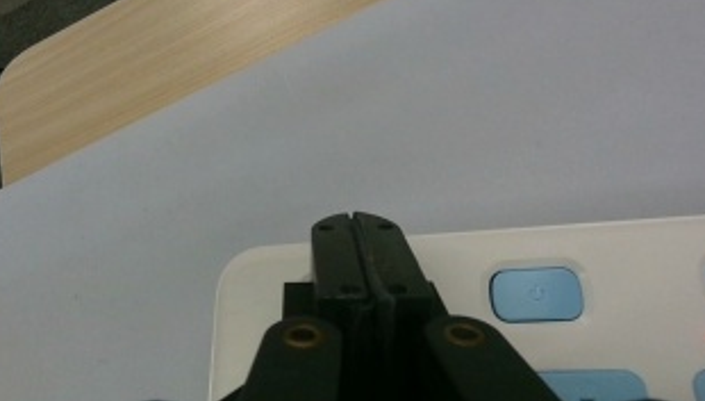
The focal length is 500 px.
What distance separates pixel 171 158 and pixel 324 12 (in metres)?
0.10

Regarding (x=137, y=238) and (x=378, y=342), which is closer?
(x=378, y=342)

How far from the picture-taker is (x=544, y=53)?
166 millimetres

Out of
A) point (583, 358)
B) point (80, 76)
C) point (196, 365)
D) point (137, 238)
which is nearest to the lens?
point (583, 358)

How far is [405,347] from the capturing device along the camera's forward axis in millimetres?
78

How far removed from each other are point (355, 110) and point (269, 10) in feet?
0.28

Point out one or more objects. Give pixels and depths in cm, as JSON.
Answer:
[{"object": "blue switch", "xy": [537, 292], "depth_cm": 10.8}]

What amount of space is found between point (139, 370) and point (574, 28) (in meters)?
0.17

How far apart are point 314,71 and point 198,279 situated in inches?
3.28

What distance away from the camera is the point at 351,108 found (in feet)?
0.56

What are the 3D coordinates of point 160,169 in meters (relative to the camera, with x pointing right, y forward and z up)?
(-0.069, 0.173, 0.011)

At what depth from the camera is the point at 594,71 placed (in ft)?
0.53

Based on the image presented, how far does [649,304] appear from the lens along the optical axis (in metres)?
0.10

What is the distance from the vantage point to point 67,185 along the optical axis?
0.581 feet

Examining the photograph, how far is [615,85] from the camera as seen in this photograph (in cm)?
15.7

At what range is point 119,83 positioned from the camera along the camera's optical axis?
22.2cm

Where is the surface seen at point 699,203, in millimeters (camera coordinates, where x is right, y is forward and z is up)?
(92, 139, -1)

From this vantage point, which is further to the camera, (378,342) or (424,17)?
(424,17)
